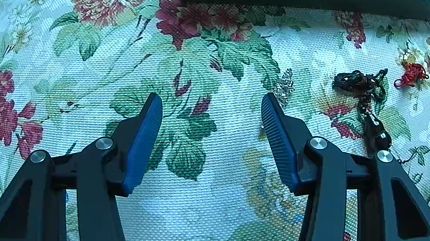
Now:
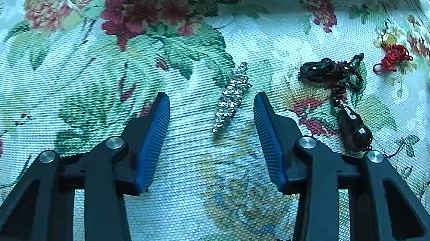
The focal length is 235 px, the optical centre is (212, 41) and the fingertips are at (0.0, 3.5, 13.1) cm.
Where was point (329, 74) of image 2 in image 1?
[358, 85]
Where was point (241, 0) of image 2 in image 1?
[285, 14]
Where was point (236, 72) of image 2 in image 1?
[282, 77]
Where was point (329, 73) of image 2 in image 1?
[358, 84]
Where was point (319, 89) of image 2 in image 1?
[349, 97]
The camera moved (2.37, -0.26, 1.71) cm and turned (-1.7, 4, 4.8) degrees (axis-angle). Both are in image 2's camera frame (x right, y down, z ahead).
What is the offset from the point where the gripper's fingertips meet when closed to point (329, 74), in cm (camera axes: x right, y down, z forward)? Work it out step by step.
Match in image 1: (358, 85)
Lens distortion: too large to triangulate
Depth ≈ 13.8 cm
Right of the camera ≈ 7.7 cm
Down from the camera ≈ 2.2 cm
Offset = (right, down, depth) - fingertips = (7.7, 2.2, 13.8) - (0.0, 3.5, 13.1) = (7.7, -1.3, 0.7) cm
Between the fingers? no
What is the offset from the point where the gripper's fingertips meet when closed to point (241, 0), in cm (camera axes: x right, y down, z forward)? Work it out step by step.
Match in image 1: (285, 14)
Lens distortion: too large to triangulate
Depth ≈ 17.6 cm
Right of the camera = (x - centre x) · depth / focal length = (241 - 212) · 17.6 / 235 = 2.2 cm
Down from the camera = (y - centre y) · depth / focal length = (0 - 41) · 17.6 / 235 = -3.1 cm
Offset = (right, down, depth) - fingertips = (2.2, -3.1, 17.6) - (0.0, 3.5, 13.1) = (2.2, -6.6, 4.5) cm
Between the fingers? no
